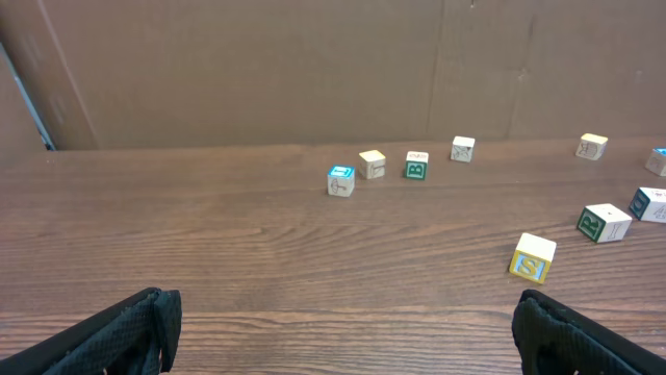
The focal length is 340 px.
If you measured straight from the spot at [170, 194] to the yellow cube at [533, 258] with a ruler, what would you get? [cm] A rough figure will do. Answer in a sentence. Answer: The estimated distance from the yellow cube at [533, 258] to the spot at [170, 194] is 46 cm.
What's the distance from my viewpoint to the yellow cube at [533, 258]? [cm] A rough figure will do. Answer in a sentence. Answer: The range from the camera to the yellow cube at [533, 258] is 31 cm.
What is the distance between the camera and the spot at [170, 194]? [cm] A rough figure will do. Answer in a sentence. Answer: The distance from the camera to the spot at [170, 194] is 48 cm.
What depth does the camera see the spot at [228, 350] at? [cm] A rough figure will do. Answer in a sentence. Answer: The spot at [228, 350] sits 27 cm from the camera.
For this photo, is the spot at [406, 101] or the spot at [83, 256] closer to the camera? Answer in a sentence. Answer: Comparing the spot at [406, 101] with the spot at [83, 256], the nearer to the camera is the spot at [83, 256].
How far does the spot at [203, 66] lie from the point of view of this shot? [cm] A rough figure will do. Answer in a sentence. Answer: Measured from the camera, the spot at [203, 66] is 59 cm away.
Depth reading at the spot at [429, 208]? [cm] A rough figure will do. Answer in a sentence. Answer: The camera sees the spot at [429, 208] at a depth of 43 cm.
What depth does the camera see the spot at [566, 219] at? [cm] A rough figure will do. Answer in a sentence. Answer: The range from the camera to the spot at [566, 219] is 40 cm.
